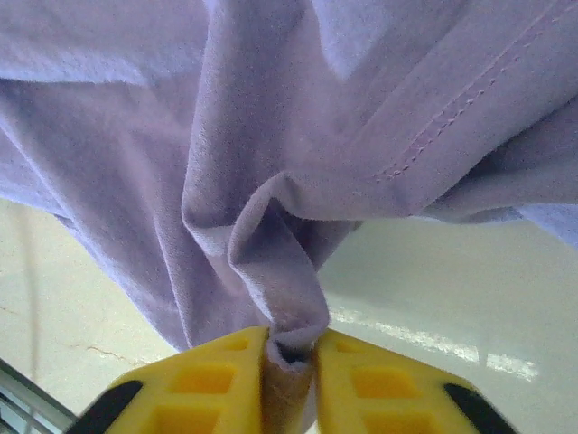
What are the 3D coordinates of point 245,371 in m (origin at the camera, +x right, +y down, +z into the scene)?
(-0.008, 0.030, 0.069)

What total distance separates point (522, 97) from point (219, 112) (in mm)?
75

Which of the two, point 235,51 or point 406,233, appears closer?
point 235,51

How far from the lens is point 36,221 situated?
249 mm

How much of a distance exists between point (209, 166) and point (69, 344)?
0.741 ft

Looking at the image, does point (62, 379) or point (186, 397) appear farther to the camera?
point (62, 379)

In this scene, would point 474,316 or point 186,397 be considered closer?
point 186,397

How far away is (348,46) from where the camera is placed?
0.095 metres

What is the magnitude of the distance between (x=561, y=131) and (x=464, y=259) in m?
0.048

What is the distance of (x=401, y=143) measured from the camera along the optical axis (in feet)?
0.290

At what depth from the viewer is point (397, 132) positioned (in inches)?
3.53

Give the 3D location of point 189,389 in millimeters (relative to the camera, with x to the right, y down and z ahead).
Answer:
(-20, 35, 72)

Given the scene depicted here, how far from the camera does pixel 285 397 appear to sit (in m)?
0.073

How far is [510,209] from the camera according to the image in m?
0.094

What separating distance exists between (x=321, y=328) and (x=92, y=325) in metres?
0.211

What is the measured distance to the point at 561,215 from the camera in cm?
8.4

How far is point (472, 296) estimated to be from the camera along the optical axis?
0.117m

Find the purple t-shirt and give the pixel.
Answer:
(270, 180)
